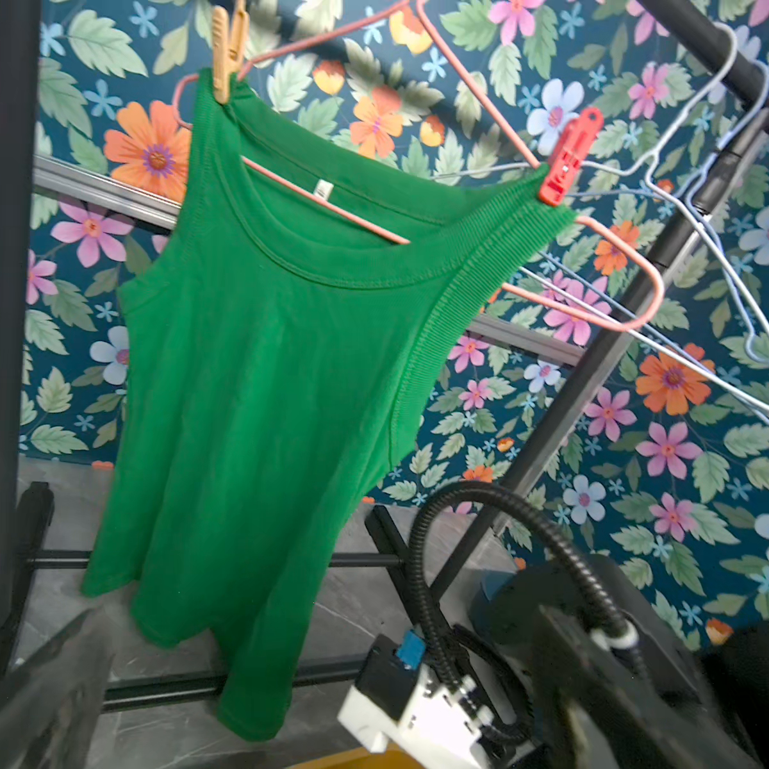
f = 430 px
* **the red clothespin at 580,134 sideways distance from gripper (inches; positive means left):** -5.2
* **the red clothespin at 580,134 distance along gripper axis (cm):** 19.0
